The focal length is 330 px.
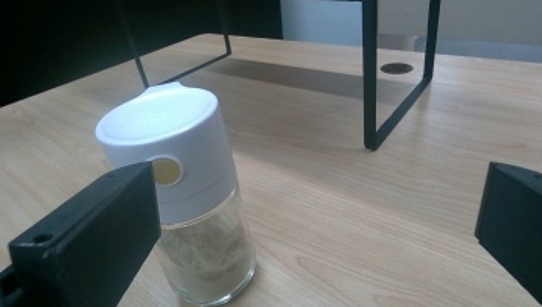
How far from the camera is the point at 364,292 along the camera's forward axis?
0.241 m

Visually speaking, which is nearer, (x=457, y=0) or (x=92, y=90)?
(x=92, y=90)

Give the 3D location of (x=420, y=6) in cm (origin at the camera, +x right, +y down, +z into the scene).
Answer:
(73.1, -71.6, 156.2)

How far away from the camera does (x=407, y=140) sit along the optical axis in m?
0.405

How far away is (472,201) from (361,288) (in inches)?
5.75

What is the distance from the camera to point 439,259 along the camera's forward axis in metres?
0.255

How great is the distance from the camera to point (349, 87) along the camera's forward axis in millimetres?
574

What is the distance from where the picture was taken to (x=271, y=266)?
273 mm

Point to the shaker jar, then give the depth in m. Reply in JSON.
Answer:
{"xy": [186, 227], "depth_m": 0.199}

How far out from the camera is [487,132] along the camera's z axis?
1.298 ft

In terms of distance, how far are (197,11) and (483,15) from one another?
121.2 centimetres

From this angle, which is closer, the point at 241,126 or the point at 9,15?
the point at 241,126

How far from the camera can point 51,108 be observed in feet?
2.188

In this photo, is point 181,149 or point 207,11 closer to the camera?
point 181,149

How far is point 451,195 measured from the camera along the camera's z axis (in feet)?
1.025

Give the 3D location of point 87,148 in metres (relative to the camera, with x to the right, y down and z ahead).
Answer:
(-0.269, -0.008, 0.499)

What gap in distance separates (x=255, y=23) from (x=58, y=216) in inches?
68.64

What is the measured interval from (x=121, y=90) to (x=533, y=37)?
1.571m
